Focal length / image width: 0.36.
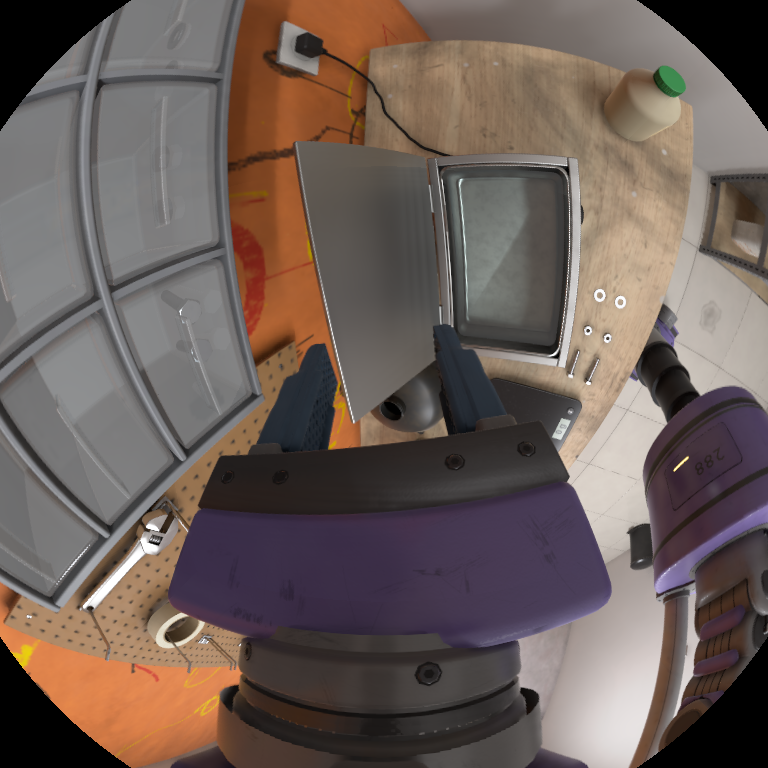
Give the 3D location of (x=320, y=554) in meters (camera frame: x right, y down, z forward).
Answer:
(-0.012, 0.033, 0.046)

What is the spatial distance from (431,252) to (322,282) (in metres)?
0.163

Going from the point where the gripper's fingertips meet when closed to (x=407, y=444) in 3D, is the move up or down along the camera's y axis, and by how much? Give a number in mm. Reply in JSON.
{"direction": "down", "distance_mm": 31}

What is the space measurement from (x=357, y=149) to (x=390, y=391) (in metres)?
0.258

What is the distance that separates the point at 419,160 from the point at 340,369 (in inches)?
10.00

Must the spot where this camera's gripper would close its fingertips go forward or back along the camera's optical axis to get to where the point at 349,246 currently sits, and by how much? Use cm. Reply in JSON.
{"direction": "forward", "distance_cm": 6.4}

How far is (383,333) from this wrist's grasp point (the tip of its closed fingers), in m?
0.135

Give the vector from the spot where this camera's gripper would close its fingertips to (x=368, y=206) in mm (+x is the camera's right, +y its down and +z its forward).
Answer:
(-13, -146, 64)

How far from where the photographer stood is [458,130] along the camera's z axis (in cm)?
32.2

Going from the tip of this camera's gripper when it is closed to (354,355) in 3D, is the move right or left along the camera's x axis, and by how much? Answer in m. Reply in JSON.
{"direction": "left", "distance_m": 0.027}

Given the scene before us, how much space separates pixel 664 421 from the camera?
3.488 feet

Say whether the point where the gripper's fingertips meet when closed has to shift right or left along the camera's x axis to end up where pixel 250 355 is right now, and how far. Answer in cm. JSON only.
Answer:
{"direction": "left", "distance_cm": 9.2}

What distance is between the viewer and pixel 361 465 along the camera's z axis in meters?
0.064

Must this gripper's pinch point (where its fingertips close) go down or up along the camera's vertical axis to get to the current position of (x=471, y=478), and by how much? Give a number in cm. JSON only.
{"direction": "down", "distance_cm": 3.6}

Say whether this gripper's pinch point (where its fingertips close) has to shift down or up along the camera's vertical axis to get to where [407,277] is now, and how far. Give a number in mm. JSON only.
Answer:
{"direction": "up", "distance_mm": 100}

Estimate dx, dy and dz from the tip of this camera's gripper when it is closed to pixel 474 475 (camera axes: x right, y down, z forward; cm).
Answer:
(2.1, 3.6, -9.7)

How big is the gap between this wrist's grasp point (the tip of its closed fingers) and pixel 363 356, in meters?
0.119

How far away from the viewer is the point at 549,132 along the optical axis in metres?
0.257

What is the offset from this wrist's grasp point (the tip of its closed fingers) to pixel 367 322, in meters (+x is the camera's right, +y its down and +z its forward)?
(-0.015, -0.043, 0.108)

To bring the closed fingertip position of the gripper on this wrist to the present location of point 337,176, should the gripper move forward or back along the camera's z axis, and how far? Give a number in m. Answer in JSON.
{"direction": "forward", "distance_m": 0.029}
